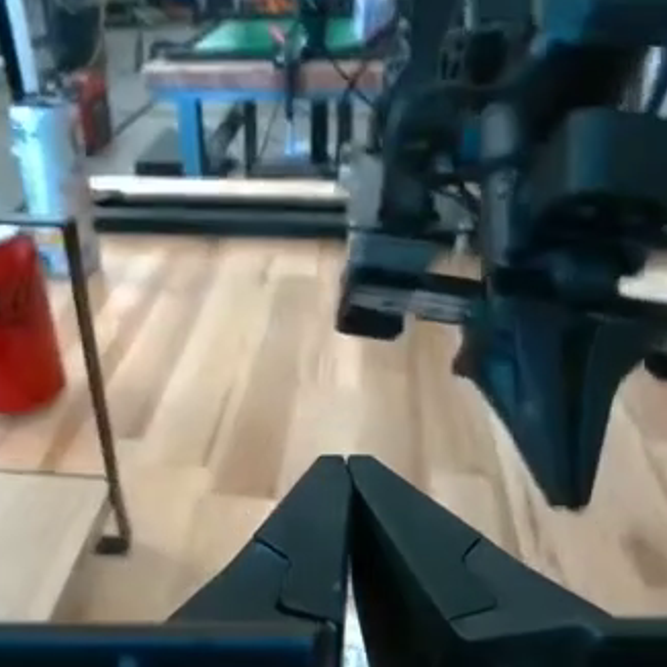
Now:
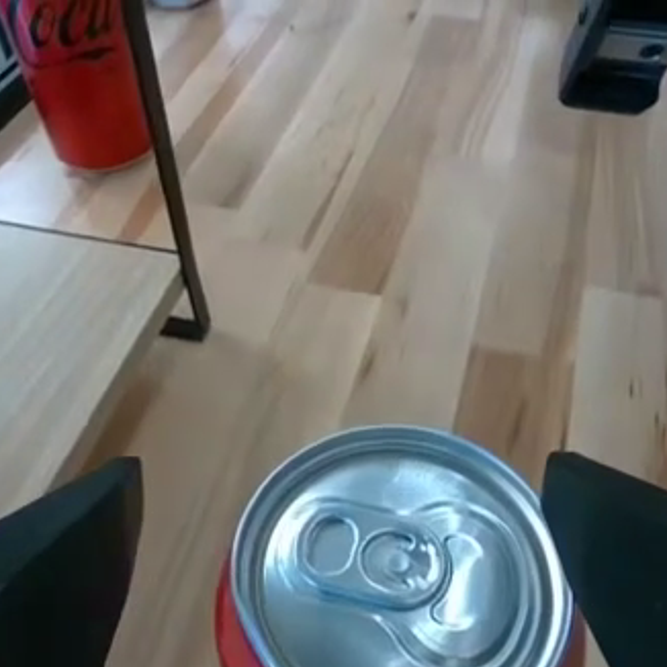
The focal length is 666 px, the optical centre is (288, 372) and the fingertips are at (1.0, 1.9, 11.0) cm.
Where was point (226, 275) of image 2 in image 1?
[139, 494]
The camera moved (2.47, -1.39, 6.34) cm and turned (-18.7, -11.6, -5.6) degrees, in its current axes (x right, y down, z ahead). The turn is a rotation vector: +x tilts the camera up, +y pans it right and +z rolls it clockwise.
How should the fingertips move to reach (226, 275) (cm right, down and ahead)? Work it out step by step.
Same point in image 1: (139, 494)
Lens distortion: small
With the camera's turn undone = (139, 494) rotated by (18.7, 11.6, 5.6) degrees = (277, 266)
Disparity in x = 277 − 226 = 51 px
Pixels from centre = 277 − 288 = -11 px
Depth = (focal length × move right − pixels from centre × move ahead) / disparity = (666 × 2.47 − (-11) × 6.34) / 51 = (1645.02 − (-69.74)) / 51 = 1714.76 / 51 = 33.6 cm
Right of the camera = (x − centre x) × depth / focal length = (226 − 288) × 33.6 / 666 = -3.1 cm
Down from the camera = (y − centre y) × depth / focal length = (275 − 372) × 33.6 / 666 = -4.9 cm
From the fingertips = (right, down, depth) − fingertips = (-3.1, -4.9, 33.6) − (1.0, 1.9, 11.0) = (-4.1, -6.8, 22.6) cm
Is that point where the fingertips would close? no
